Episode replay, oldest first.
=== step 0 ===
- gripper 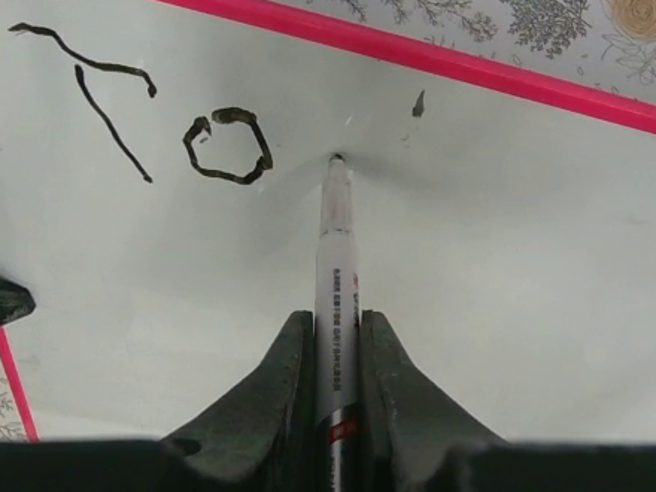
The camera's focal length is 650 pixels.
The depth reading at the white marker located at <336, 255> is 13.8cm.
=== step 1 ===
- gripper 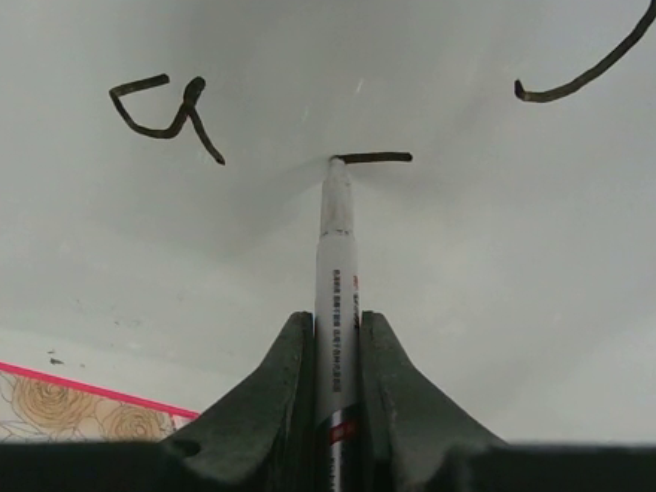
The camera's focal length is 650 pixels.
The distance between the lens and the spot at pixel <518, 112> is 15.8cm.
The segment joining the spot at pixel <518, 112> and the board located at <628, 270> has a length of 6.9cm.
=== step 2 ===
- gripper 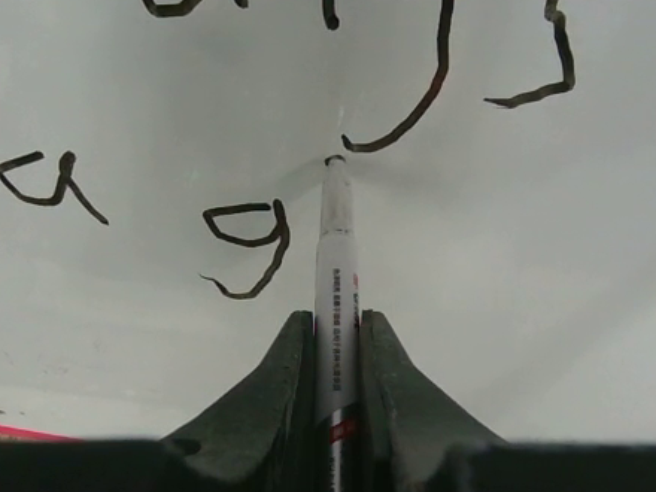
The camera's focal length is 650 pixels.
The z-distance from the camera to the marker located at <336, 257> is 15.0cm.
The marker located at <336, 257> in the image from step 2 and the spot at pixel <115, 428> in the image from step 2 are 19.5cm apart.
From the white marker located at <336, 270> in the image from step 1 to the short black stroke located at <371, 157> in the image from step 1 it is 4.1cm.
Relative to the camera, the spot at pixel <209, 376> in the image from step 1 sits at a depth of 27.3cm.
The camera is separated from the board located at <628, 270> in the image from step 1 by 19.2cm.
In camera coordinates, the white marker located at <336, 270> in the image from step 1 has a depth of 14.9cm.
